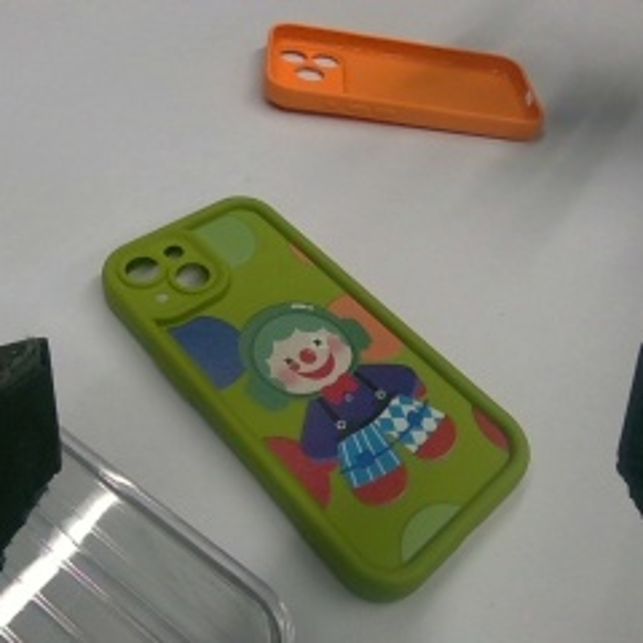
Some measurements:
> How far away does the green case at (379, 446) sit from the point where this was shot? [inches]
about 7.1 in
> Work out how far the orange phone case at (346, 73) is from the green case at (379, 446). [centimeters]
about 23.8 cm
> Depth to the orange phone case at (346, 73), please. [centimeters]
about 33.4 cm
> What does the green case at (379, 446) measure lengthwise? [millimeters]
about 150 mm
